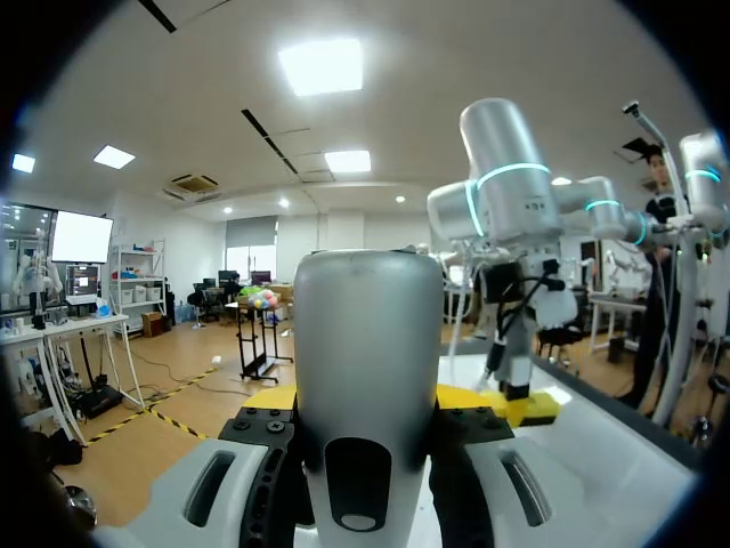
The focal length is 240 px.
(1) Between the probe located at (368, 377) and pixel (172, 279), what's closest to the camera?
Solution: the probe located at (368, 377)
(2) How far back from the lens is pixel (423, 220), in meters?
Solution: 4.885 meters
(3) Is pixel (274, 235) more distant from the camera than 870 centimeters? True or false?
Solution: false
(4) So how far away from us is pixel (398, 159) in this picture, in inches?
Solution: 122.4 inches
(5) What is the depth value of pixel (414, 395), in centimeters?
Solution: 7.3 centimeters
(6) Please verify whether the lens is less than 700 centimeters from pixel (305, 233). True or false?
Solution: true
